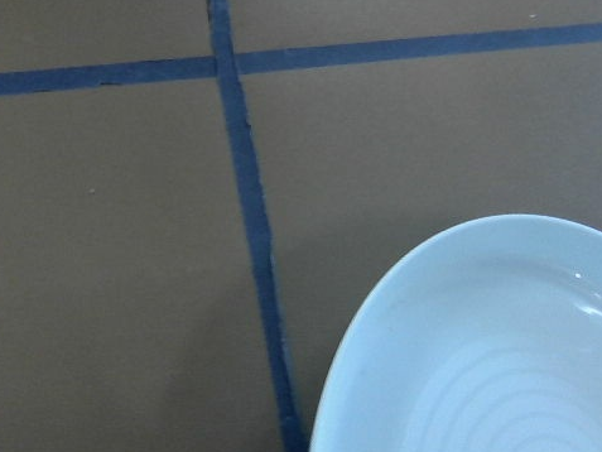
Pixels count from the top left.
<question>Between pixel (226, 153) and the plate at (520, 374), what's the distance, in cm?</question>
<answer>13.6</answer>
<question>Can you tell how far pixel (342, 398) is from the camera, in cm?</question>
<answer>19.0</answer>
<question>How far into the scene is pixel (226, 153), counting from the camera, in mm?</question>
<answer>227</answer>
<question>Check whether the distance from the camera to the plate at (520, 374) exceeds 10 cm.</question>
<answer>yep</answer>
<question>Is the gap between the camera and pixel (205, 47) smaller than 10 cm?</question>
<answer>nope</answer>
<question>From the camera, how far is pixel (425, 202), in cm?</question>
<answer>23.9</answer>
